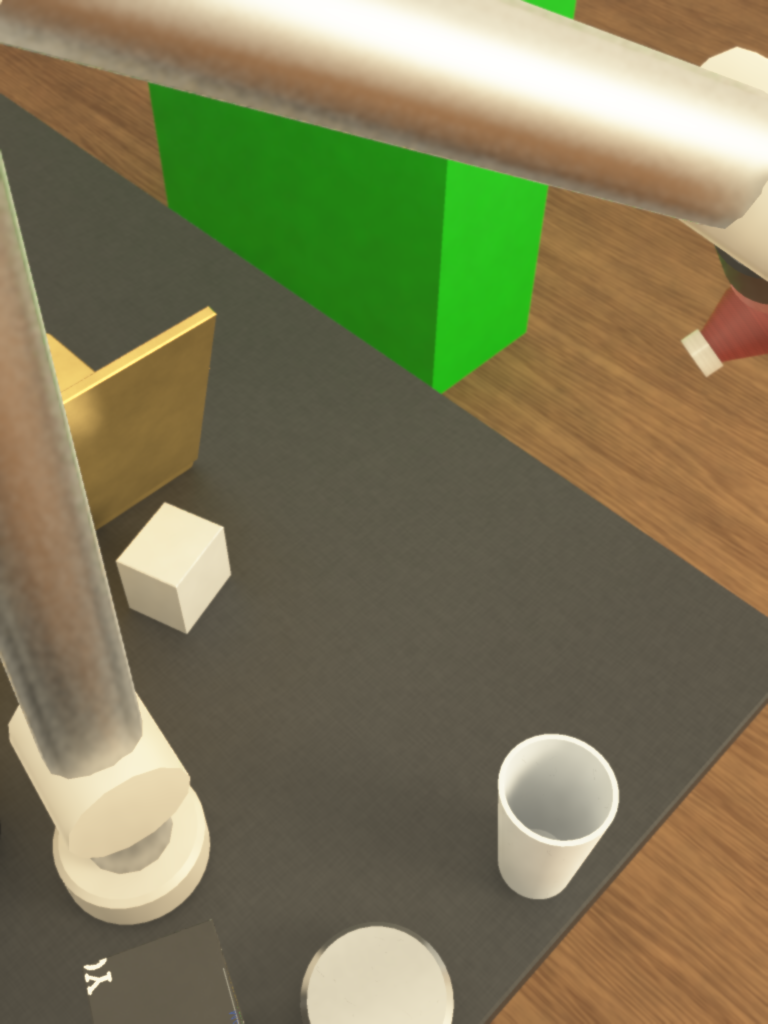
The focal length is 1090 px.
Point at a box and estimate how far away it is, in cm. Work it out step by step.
Location: (174, 567)
Edge pixels: (140, 612), (207, 521)
Apparent span = √((207 − 140)² + (612 − 521)²) = 113 px
Physical span ≈ 8.5 cm
Distance = focal length × physical span ÷ apparent span = 1090 × 8.5 ÷ 113 = 82.0 cm
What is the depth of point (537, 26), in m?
0.34
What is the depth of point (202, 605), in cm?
79.5
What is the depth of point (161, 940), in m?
0.50
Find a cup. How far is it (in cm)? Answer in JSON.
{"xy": [551, 807], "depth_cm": 67.3}
